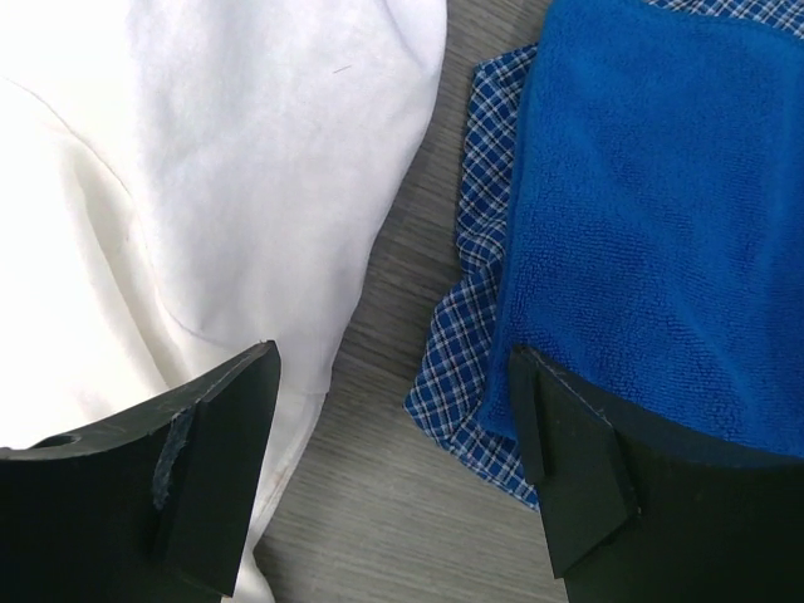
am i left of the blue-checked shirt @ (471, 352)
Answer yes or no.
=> yes
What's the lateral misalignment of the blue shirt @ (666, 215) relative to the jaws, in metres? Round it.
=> right: 0.08
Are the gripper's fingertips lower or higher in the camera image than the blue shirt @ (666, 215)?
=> lower
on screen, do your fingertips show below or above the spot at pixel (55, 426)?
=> above
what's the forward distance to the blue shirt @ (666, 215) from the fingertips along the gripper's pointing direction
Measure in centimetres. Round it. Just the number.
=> 3
